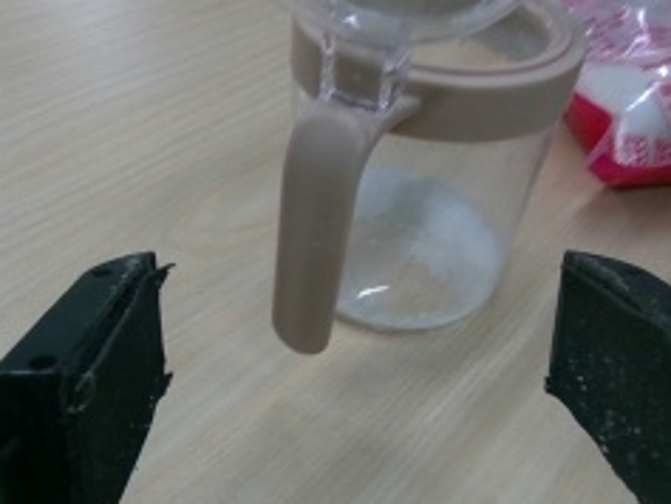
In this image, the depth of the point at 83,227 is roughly 301 millimetres.
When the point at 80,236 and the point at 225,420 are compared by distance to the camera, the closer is the point at 225,420.
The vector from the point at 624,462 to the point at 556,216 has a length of 178 millimetres.
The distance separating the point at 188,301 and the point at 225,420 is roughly 63 millimetres.
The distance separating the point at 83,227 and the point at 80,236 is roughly 7 millimetres.
